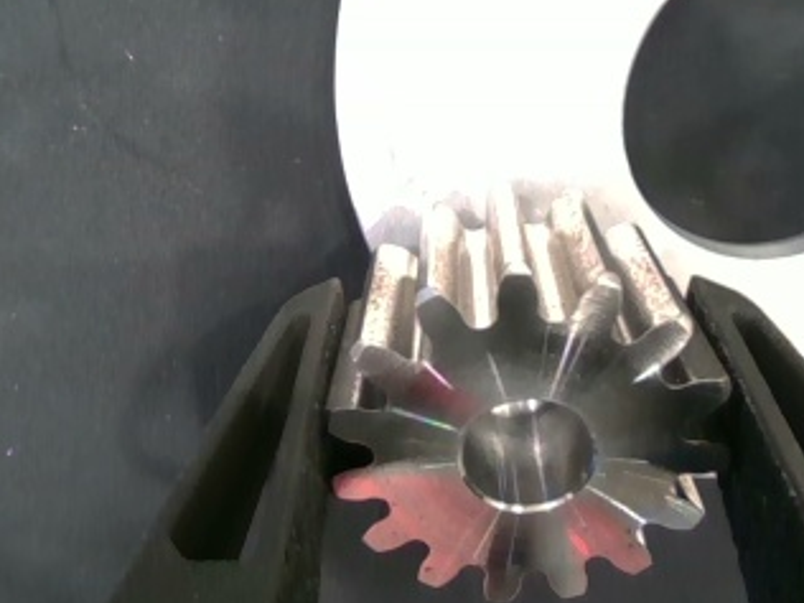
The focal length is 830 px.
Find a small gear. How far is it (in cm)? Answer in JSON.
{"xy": [535, 382], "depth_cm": 9.6}
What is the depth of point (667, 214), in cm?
13.8
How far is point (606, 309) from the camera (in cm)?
9.3
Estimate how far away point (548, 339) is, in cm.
9.3
